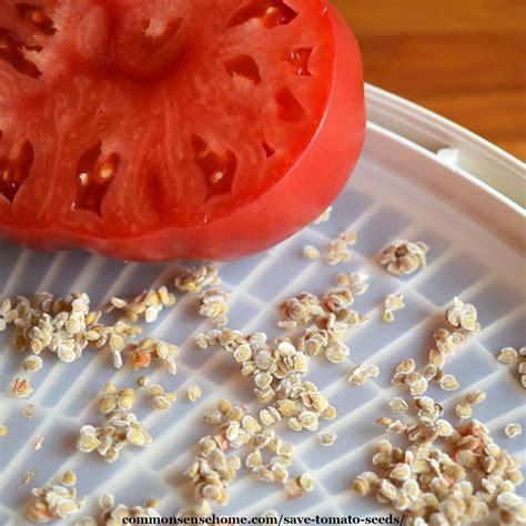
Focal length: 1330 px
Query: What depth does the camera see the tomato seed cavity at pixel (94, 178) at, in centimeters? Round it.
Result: 31 cm.
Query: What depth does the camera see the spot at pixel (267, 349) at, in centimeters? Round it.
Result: 32 cm.
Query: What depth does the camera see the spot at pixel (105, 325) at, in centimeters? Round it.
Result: 33 cm.
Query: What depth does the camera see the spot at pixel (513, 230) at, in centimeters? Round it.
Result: 33 cm.
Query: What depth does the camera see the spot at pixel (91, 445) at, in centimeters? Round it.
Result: 31 cm.
